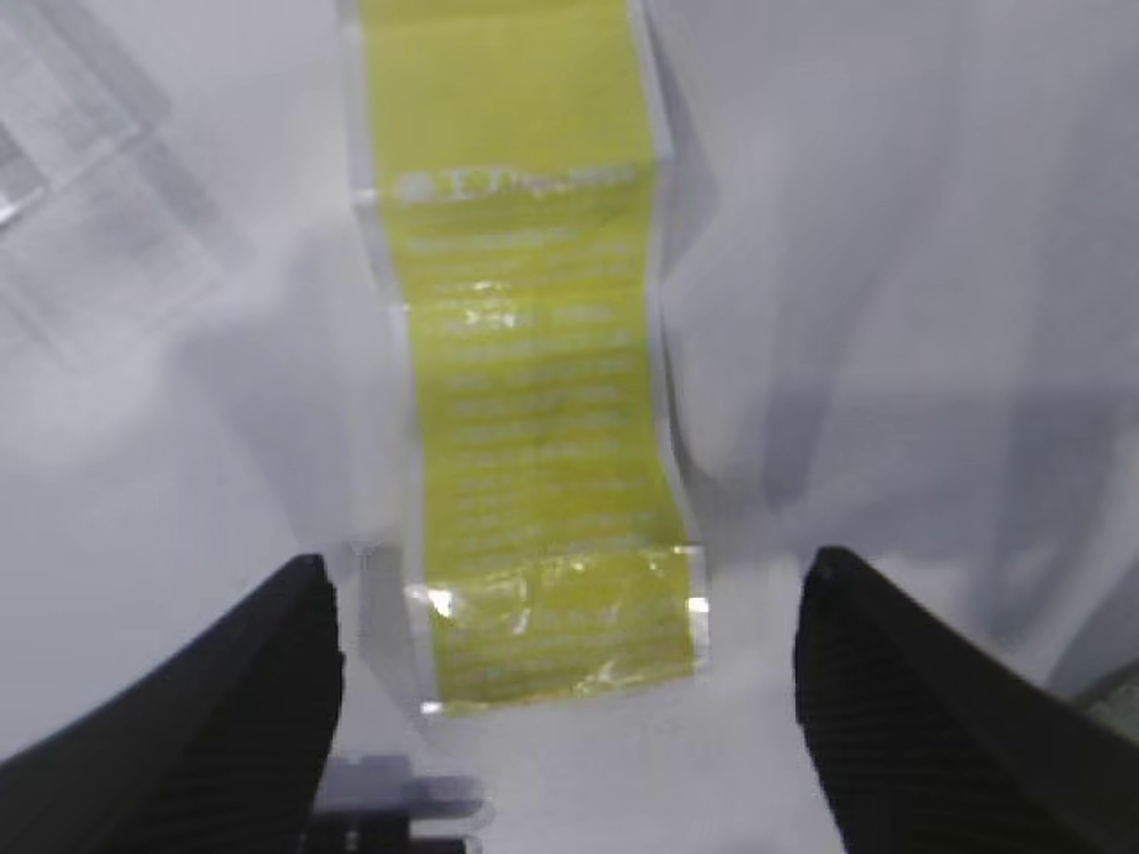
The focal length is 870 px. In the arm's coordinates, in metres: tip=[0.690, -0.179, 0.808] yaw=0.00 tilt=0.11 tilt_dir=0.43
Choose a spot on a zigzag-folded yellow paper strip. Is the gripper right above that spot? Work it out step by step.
Zigzag-folded yellow paper strip: pixel (534, 411)
Going straight down, the gripper lands at: (564, 576)
Error right in the image: about -0.003 m
Error up in the image: about 0.021 m
Image right, in the arm's axes = (cos(yaw), sin(yaw)) = (cos(0.00), sin(0.00)) = (1.000, 0.000)
Image up, in the arm's axes = (-sin(yaw), cos(yaw)) = (0.000, 1.000)
Move = error right * image right + error up * image up = -0.003 * (1.000, 0.000) + 0.021 * (0.000, 1.000) = (-0.003, 0.021) m
Target = tip + move = (0.690, -0.179) + (-0.003, 0.021) = (0.687, -0.158) m
Distance to move = sqrt((-0.003)^2 + 0.021^2) = 0.021 m
Lined up (within 0.02 m)? 0.021 >= 0.02, so no
